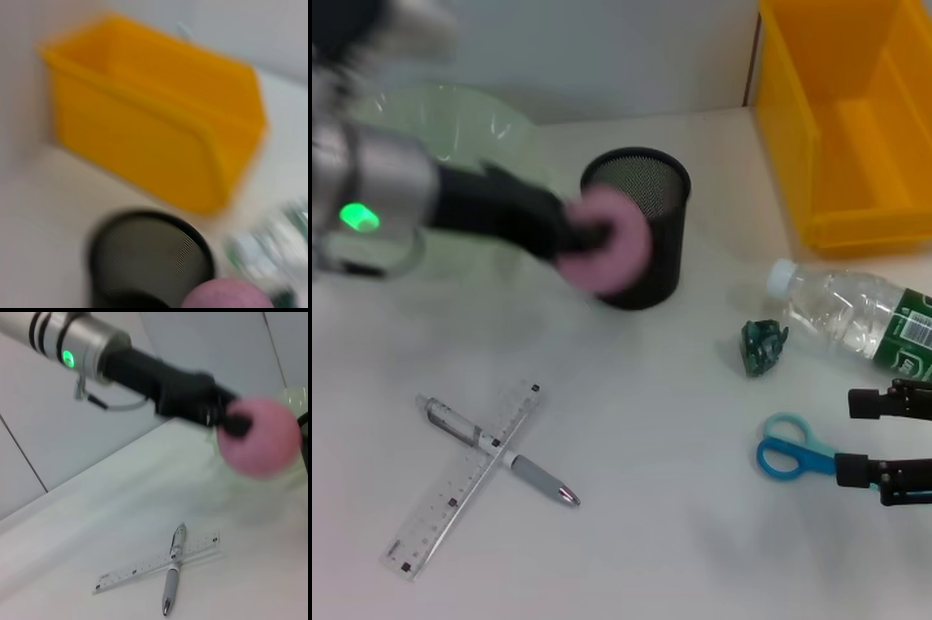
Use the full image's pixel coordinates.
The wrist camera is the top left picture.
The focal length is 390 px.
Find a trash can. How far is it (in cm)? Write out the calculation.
Pixel: (155, 144)
Edge pixels: (50, 73), (254, 152)
Apparent size = √((254 - 50)² + (152 - 73)²) = 219 px
Physical size ≈ 23.4 cm
Depth = focal length · physical size / apparent size = 390 · 23.4 / 219 = 41.7 cm
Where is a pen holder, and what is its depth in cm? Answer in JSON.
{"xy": [153, 260], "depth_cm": 29.0}
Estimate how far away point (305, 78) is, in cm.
72.9
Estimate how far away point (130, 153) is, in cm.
41.6
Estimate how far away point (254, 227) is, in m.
0.420
